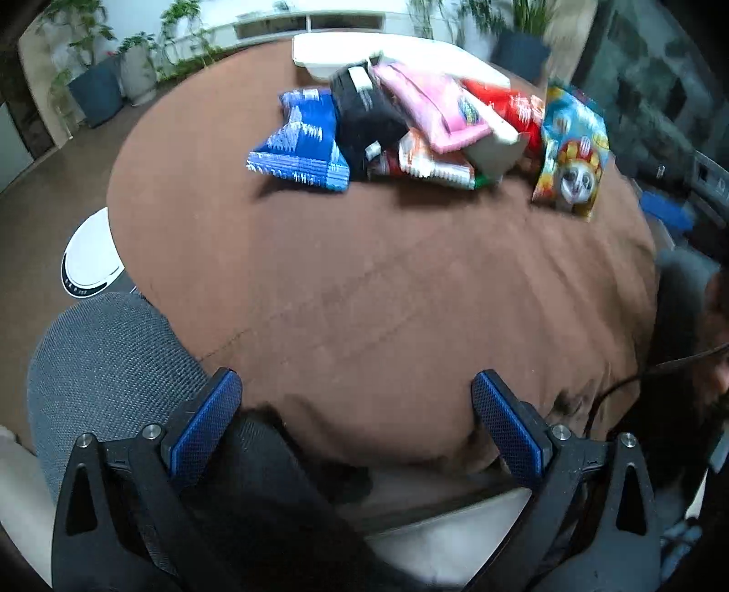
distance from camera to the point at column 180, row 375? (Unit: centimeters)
12.4 centimeters
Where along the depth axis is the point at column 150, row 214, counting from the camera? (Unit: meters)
0.188 meters
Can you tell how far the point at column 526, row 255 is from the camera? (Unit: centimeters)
17.8 centimeters
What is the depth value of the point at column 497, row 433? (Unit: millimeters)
86 millimeters
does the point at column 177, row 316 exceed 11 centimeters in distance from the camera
Yes
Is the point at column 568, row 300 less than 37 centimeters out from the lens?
Yes
